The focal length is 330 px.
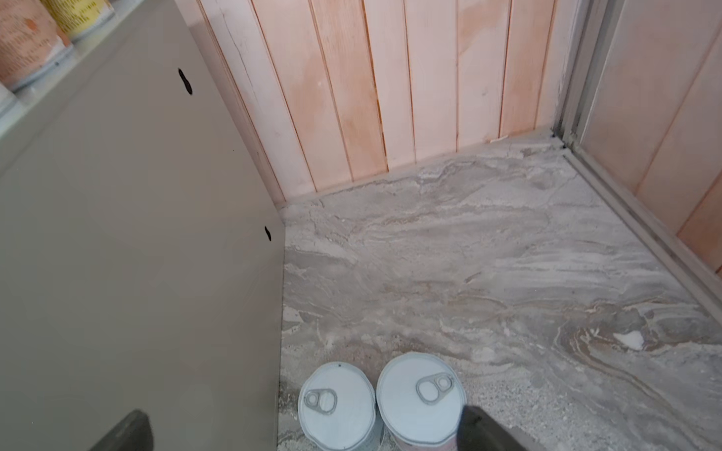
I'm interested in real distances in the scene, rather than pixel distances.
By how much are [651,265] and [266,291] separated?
42.8 centimetres

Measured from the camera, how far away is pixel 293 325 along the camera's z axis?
0.439m

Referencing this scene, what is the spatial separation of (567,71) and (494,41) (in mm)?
122

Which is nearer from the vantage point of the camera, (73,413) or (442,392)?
(73,413)

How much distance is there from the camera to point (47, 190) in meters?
0.139

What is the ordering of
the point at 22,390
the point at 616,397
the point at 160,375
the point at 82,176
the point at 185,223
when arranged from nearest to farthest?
1. the point at 22,390
2. the point at 82,176
3. the point at 160,375
4. the point at 185,223
5. the point at 616,397

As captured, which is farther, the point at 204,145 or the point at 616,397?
the point at 616,397

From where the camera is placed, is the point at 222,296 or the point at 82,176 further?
the point at 222,296

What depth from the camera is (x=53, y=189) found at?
142 millimetres

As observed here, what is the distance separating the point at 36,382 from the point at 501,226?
19.39 inches

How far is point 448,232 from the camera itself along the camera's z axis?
495 mm

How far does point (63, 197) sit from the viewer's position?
147 millimetres

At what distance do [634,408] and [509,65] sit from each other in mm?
432

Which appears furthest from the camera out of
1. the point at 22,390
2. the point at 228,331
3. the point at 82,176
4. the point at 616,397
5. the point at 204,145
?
the point at 616,397

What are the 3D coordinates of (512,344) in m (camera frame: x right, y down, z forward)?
(0.154, 0.120, 0.383)

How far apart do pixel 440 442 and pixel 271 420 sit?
0.178 meters

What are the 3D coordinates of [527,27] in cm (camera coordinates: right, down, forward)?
(22.2, -25.5, 52.3)

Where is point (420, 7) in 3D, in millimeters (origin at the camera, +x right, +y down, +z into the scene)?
(73, -274, 479)

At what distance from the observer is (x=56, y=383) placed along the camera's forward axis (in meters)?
0.124

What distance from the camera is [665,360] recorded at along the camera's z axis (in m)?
0.358

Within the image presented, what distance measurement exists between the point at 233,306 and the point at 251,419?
0.103 metres

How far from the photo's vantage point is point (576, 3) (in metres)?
0.513

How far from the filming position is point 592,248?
445 mm
